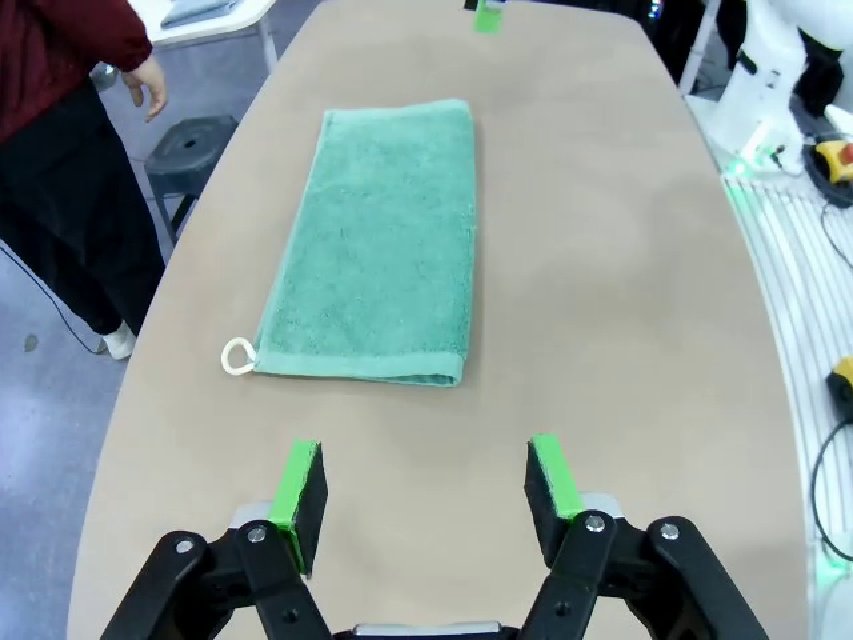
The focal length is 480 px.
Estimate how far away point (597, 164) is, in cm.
49.1
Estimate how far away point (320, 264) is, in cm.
42.3
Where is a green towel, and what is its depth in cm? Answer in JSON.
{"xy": [368, 303], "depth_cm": 40.2}
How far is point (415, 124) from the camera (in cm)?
52.6
